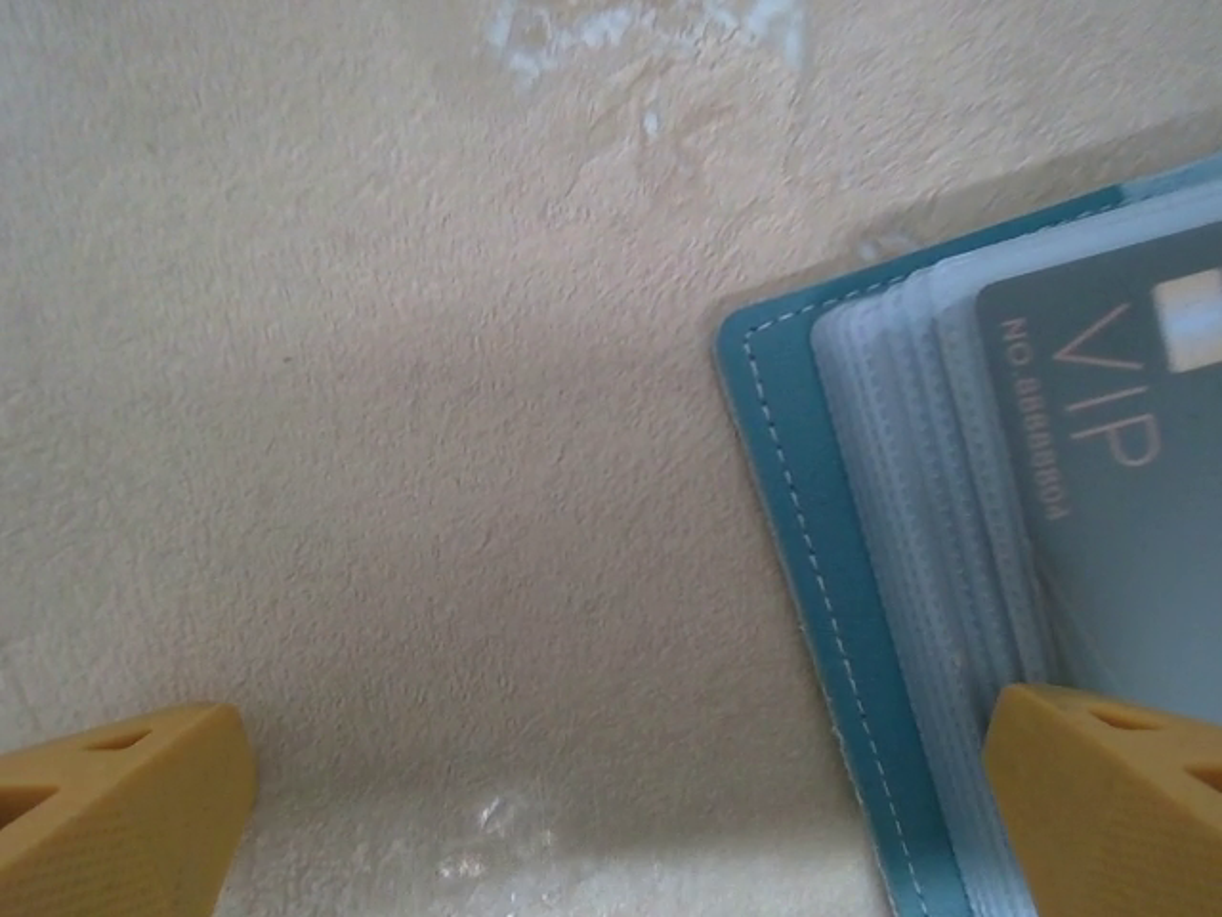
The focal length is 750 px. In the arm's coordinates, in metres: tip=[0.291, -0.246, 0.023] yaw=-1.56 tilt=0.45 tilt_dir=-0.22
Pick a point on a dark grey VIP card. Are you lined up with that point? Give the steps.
Dark grey VIP card: at (1104, 342)
Spot straight below the gripper: (603, 705)
Error right in the image ≈ 0.060 m
Error up in the image ≈ 0.048 m
Image right, in the arm's axes = (cos(yaw), sin(yaw)) = (cos(-1.56), sin(-1.56)) = (0.011, -1.000)
Image up, in the arm's axes = (-sin(yaw), cos(yaw)) = (1.000, 0.011)
Move = error right × image right + error up × image up = 0.060 × (0.011, -1.000) + 0.048 × (1.000, 0.011) = (0.049, -0.059) m
New position = tip + move = (0.291, -0.246) + (0.049, -0.059) = (0.340, -0.305) m
Length of the move = √(0.049² + (-0.059)²) = 0.077 m
Lined up (within 0.02 m)? 0.077 ≥ 0.02, so no
